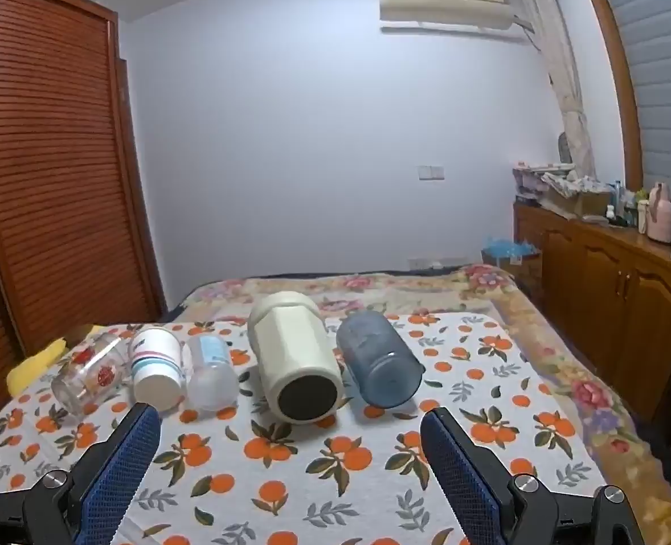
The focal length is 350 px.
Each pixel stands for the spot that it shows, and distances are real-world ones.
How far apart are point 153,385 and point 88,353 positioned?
11.0cm

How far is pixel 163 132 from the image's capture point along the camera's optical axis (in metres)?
2.107

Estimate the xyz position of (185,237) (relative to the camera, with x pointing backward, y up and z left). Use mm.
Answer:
(-2328, 269, 1057)

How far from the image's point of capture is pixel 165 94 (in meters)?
2.025

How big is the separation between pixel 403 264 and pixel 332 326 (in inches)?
75.56

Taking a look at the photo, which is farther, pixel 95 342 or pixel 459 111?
pixel 459 111

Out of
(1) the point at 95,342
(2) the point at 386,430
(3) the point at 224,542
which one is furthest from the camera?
(1) the point at 95,342

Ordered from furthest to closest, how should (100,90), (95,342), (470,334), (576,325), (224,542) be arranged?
1. (576,325)
2. (100,90)
3. (470,334)
4. (95,342)
5. (224,542)

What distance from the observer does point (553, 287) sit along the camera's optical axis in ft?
5.547

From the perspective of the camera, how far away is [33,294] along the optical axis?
71.7cm

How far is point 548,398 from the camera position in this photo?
0.306 metres

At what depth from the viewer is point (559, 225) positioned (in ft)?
5.320

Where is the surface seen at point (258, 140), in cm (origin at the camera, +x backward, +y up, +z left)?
(-213.6, 87.1, 47.4)

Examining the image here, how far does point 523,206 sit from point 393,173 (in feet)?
2.921

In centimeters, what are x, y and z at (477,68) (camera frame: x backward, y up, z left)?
(-195.1, 139.7, -99.9)

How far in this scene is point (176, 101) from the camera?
204.4cm

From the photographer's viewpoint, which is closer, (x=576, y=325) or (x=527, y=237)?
(x=576, y=325)

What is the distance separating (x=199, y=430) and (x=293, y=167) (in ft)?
6.799

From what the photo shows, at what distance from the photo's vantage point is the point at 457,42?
6.253 feet

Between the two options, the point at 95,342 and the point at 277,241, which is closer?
the point at 95,342

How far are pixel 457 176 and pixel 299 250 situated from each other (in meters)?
1.183

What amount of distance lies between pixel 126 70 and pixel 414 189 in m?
2.201

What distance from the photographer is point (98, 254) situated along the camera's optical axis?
104.3cm
